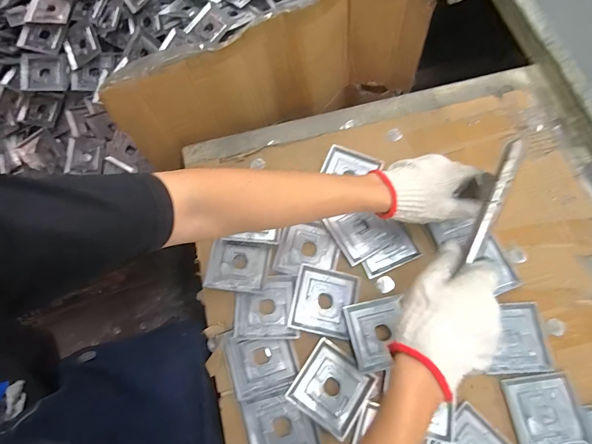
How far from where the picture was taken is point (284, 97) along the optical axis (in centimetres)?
65.5

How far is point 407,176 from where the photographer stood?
443 mm

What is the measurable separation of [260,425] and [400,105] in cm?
54.8

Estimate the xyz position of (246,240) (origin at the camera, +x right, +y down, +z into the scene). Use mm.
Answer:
(-76, 28, 532)

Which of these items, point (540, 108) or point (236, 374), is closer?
point (236, 374)

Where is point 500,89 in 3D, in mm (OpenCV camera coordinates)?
(355, -230, 610)

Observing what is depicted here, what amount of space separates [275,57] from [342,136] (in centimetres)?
17.0

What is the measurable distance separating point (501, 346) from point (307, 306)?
0.269 meters

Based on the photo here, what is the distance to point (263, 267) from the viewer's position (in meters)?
0.521

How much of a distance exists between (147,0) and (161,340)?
708mm

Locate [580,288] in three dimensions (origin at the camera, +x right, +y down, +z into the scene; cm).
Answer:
(41.0, 9.6, 50.5)

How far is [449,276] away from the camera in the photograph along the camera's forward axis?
34.7 cm

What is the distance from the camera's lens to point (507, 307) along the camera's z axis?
49.2 centimetres

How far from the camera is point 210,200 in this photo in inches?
13.41

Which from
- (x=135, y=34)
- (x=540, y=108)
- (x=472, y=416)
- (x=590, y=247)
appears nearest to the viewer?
(x=472, y=416)

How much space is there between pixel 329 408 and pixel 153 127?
1.729ft

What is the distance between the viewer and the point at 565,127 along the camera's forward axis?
1.932ft

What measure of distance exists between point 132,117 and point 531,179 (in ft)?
2.161

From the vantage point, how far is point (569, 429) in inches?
17.32

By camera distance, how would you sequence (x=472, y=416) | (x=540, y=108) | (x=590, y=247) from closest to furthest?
(x=472, y=416) → (x=590, y=247) → (x=540, y=108)

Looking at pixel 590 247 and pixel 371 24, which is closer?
pixel 590 247

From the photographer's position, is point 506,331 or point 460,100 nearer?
point 506,331

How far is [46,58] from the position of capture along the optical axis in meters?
0.785
